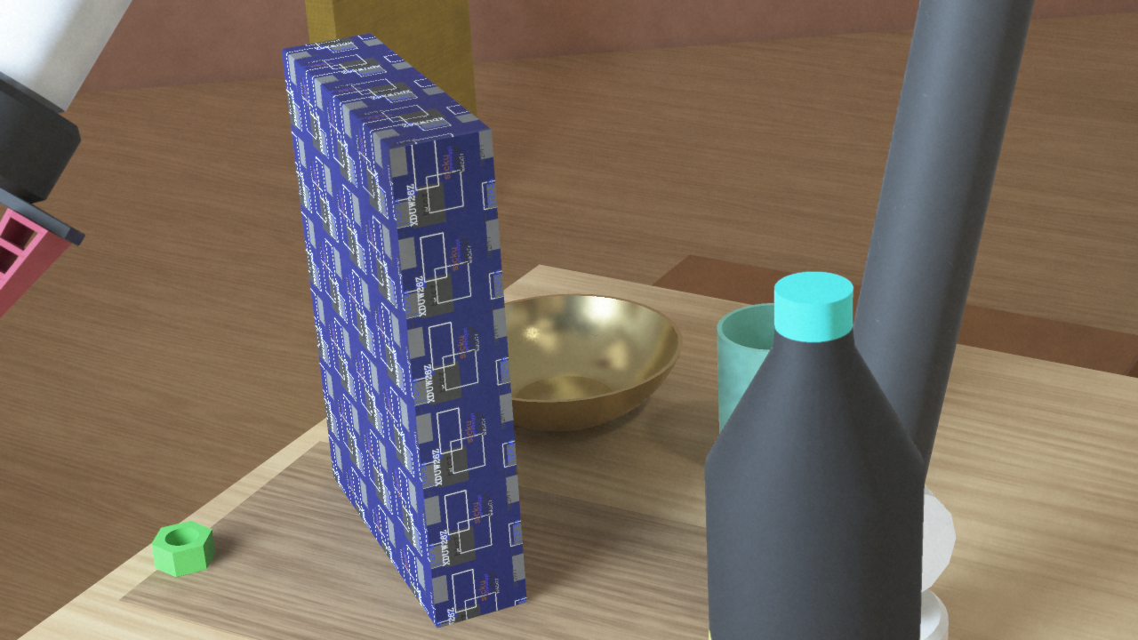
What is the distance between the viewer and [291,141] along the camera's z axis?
4219 mm

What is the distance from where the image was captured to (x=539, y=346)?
1398 millimetres

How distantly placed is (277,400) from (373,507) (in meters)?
1.973

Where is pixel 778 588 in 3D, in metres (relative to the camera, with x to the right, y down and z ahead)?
(0.082, 0.105, 0.773)

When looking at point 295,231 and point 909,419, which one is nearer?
point 909,419

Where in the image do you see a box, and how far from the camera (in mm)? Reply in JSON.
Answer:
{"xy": [410, 319], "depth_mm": 1031}

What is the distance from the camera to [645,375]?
1353mm

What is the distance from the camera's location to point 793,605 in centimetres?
77.4

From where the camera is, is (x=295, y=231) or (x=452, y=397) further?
(x=295, y=231)

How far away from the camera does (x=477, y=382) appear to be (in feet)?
3.484

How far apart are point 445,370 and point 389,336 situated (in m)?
0.040

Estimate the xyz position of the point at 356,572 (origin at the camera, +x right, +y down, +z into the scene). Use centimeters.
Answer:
(-12.6, 15.0, 117.0)

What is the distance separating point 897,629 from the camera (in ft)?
2.593

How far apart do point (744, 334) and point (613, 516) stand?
14.7 cm

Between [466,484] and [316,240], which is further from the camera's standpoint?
[316,240]

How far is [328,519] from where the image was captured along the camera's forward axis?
1.227 m

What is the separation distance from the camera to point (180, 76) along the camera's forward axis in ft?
15.104

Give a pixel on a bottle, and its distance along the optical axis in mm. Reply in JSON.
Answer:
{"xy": [814, 489], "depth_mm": 756}

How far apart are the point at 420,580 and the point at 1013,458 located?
0.393 meters
